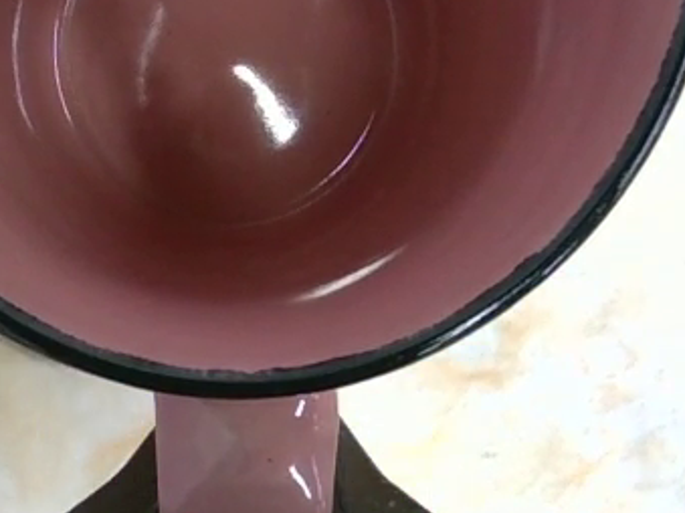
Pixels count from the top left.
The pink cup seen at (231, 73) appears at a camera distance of 15 cm.
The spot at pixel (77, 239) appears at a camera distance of 12 cm.
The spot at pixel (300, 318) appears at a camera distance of 10 cm.
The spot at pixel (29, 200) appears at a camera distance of 12 cm.
